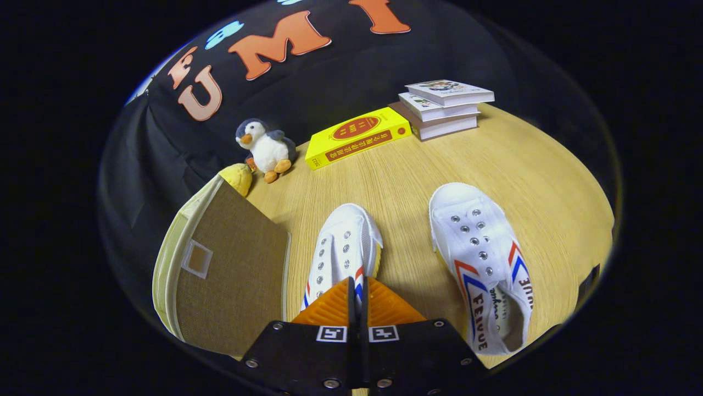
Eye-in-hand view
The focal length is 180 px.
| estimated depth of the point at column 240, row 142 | 412 mm |
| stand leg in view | No |
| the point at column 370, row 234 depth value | 183 mm |
